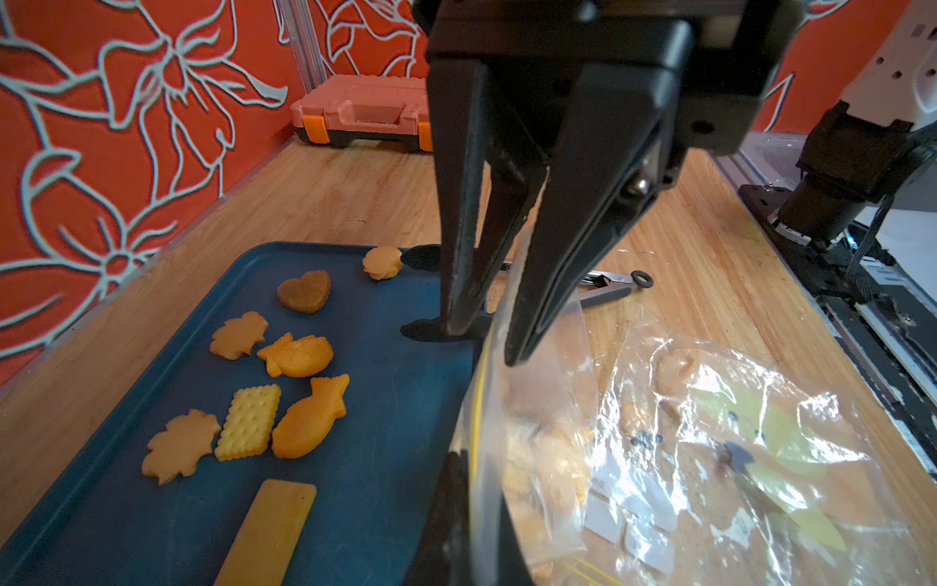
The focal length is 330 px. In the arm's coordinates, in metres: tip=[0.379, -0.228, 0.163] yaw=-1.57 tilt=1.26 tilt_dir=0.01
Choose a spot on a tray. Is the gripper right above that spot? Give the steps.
Tray: at (152, 507)
Spot straight below the gripper: (474, 468)
Gap right in the picture ≈ -0.209 m
Gap up in the picture ≈ 0.022 m (measured parallel to the ground, though from here the point appears below the landing spot)
Picture right, in the arm's axes = (cos(yaw), sin(yaw)) = (cos(-1.57), sin(-1.57)) = (0.001, -1.000)
Picture up, in the arm's axes = (-sin(yaw), cos(yaw)) = (1.000, 0.001)
Move = gap right × picture right + gap up × picture up = -0.209 × (0.001, -1.000) + 0.022 × (1.000, 0.001) = (0.022, 0.209) m
Target = tip + move = (0.379, -0.228) + (0.022, 0.209) = (0.401, -0.019) m
Length of the move = √(0.022² + 0.209²) = 0.210 m
Lined up (within 0.02 m)? 0.210 ≥ 0.02, so no
